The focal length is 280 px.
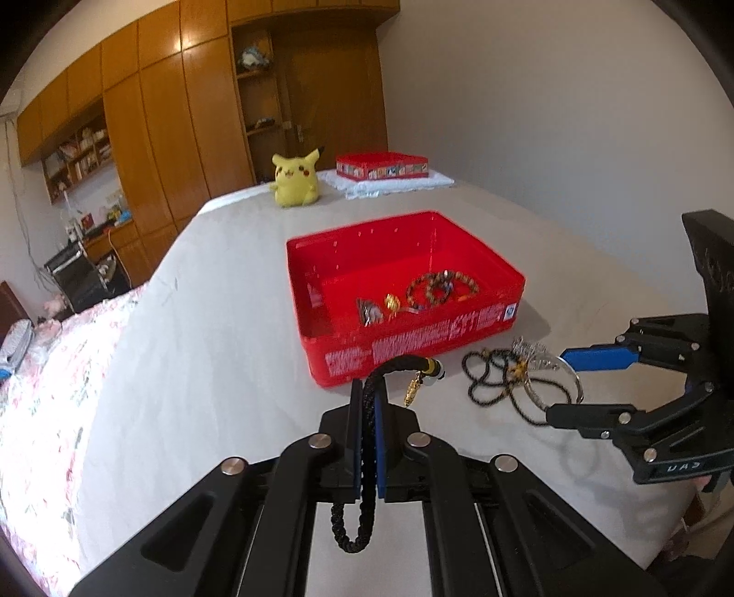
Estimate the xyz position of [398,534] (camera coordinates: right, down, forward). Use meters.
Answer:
(0.023, 0.163, 0.159)

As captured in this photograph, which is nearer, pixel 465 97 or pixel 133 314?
pixel 133 314

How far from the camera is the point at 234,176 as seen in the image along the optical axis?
178.3 cm

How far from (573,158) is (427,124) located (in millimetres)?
1290

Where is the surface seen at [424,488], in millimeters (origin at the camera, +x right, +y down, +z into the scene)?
(16, 49, 66)

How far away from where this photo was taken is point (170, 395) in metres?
0.271

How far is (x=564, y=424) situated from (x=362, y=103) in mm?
2969

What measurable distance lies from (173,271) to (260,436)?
1.634ft

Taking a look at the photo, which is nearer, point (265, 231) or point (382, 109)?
point (265, 231)

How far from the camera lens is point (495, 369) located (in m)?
0.268

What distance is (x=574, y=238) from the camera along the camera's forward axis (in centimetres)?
49.7

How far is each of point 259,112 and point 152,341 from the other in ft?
7.343

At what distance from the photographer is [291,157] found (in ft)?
7.513

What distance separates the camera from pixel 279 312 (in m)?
0.374

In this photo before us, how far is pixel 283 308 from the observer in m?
0.379

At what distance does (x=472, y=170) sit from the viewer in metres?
1.504

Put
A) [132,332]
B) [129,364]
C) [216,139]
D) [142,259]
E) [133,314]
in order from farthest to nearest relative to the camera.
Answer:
[142,259] → [216,139] → [133,314] → [132,332] → [129,364]
